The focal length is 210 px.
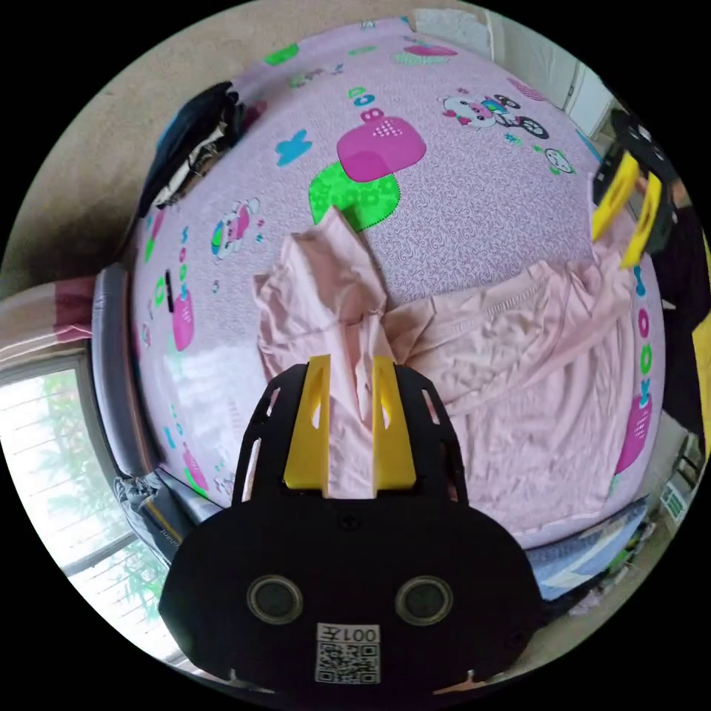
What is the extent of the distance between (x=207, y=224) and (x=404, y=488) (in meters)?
0.615

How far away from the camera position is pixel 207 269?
36.3 cm

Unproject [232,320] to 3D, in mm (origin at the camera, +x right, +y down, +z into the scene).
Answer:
(-241, -76, 346)

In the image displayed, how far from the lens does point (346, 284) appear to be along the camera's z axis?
263mm

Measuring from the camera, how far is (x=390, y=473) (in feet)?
0.212

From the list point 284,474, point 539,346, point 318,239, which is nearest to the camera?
point 284,474

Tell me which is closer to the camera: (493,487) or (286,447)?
(286,447)

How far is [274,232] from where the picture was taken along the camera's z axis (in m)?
0.294

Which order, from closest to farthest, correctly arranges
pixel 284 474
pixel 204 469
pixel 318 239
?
pixel 284 474 → pixel 318 239 → pixel 204 469

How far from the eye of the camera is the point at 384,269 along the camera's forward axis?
248mm

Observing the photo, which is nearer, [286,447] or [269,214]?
[286,447]

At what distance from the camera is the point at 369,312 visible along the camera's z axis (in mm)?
257

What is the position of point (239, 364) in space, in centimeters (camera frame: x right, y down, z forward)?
(-22.7, 0.6, 35.3)

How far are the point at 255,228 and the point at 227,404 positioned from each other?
355 mm

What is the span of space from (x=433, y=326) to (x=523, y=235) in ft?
0.561

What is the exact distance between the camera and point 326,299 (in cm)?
25.8

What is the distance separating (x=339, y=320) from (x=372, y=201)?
6.92 inches

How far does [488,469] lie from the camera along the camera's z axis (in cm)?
23.7

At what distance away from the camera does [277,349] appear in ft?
1.042

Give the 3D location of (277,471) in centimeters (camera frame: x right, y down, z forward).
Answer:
(-2.9, 3.8, 6.2)

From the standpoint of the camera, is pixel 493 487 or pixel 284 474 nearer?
pixel 284 474

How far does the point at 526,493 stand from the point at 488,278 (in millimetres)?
319

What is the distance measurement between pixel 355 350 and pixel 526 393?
229mm
